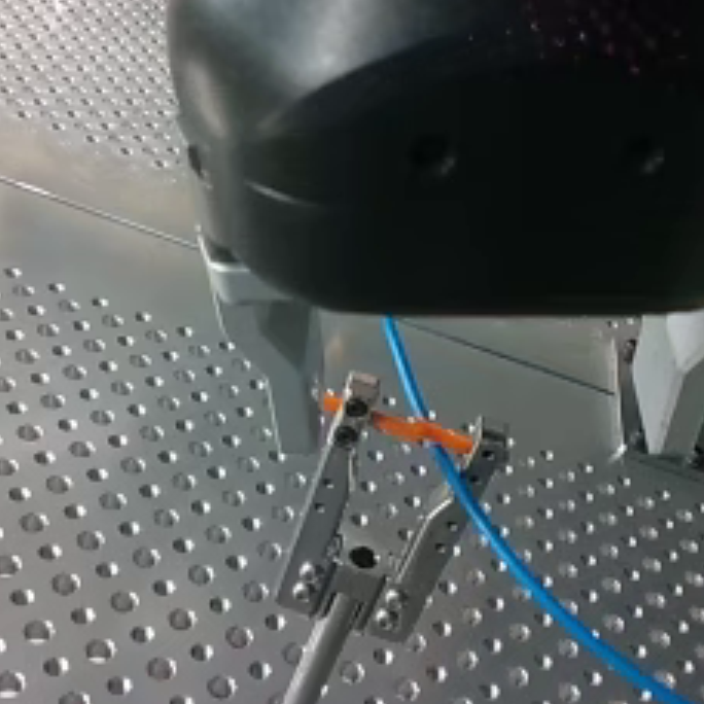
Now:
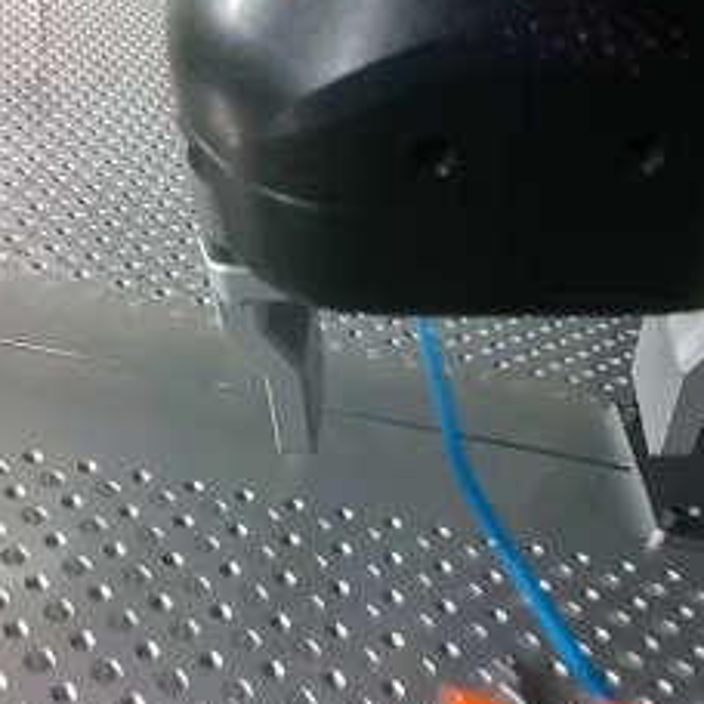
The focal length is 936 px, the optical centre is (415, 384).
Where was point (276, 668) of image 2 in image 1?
[267, 489]
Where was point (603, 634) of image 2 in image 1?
[550, 513]
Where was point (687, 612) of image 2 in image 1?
[629, 511]
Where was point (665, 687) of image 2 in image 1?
[593, 562]
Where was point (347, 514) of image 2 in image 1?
hidden
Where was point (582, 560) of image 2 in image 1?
[548, 456]
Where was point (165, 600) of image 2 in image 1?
[187, 425]
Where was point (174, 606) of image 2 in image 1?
[193, 430]
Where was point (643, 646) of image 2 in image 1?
[582, 529]
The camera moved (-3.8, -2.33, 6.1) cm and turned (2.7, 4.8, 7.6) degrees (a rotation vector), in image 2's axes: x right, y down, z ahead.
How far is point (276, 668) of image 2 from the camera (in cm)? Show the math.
Match in image 1: (267, 489)
Lens distortion: small
Without the rotation = (267, 489) rotated by (-2.7, -4.8, -7.6) degrees = (203, 560)
Disparity in y = 560 − 668 = -108 px
Pixels from centre = 560 − 384 = 176 px
Depth = (focal length × move down − pixels from centre × move ahead) ÷ disparity = (936 × (-2.33) − 176 × 6.1) ÷ (-108) = (-2180.88 − 1073.6) ÷ (-108) = -3254.48 ÷ (-108) = 30.1 cm
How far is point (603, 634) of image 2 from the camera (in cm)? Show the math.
Match in image 1: (550, 513)
Lens distortion: small
Without the rotation = (550, 513) rotated by (-2.7, -4.8, -7.6) degrees = (490, 543)
Disparity in x = 490 − 603 = -113 px
Pixels from centre = 490 − 415 = 75 px
Depth = (focal length × move right − pixels from centre × move ahead) ÷ disparity = (936 × (-3.8) − 75 × 6.1) ÷ (-113) = (-3556.8 − 457.5) ÷ (-113) = -4014.3 ÷ (-113) = 35.5 cm
